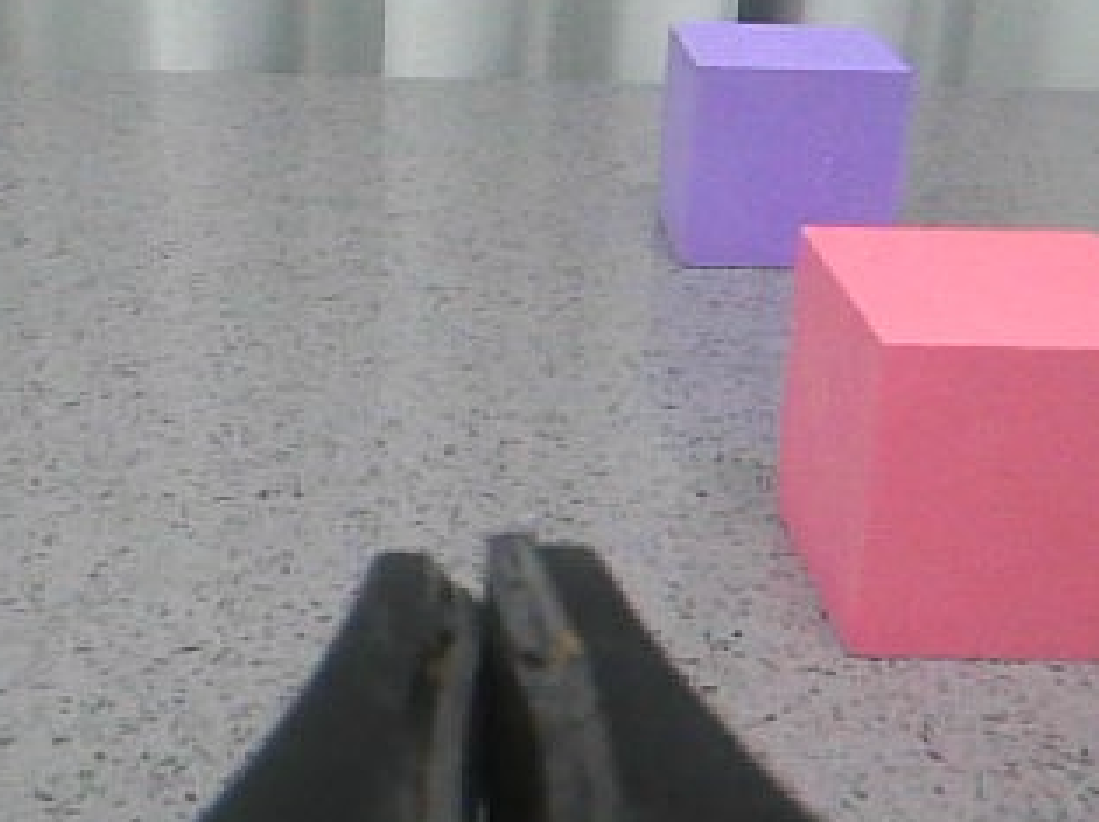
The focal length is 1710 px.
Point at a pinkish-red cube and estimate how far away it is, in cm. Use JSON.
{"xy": [1006, 400], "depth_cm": 28.9}
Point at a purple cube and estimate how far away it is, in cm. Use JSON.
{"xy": [789, 113], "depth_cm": 48.3}
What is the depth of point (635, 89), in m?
0.703
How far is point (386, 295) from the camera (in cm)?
46.8
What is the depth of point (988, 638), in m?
0.305
